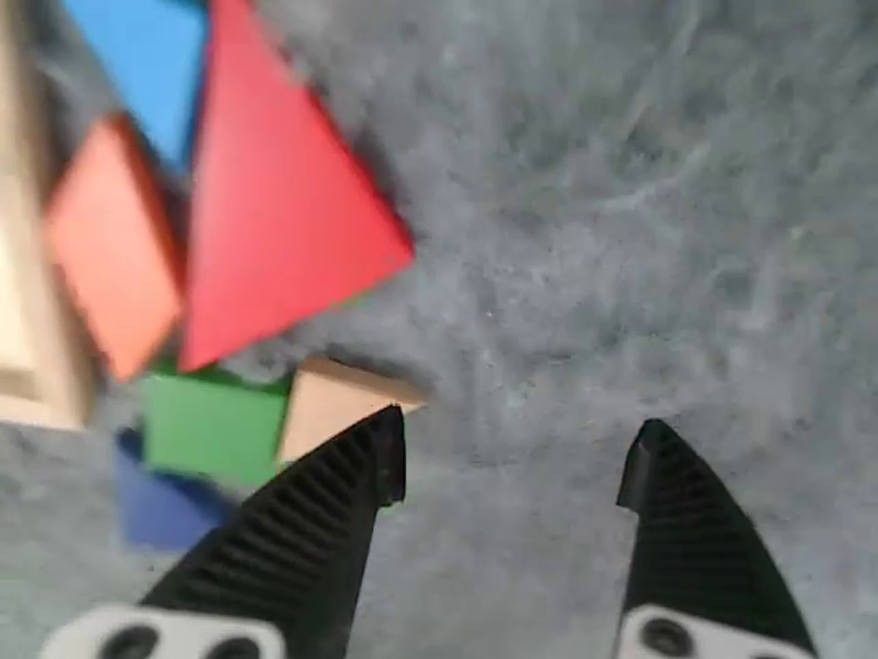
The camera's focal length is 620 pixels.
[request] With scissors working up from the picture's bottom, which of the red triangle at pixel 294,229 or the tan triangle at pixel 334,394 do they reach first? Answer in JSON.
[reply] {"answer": "the tan triangle"}
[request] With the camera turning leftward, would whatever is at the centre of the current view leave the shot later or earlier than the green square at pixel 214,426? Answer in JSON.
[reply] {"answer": "earlier"}
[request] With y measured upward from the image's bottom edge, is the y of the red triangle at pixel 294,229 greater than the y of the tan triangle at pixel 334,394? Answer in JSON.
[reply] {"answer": "yes"}
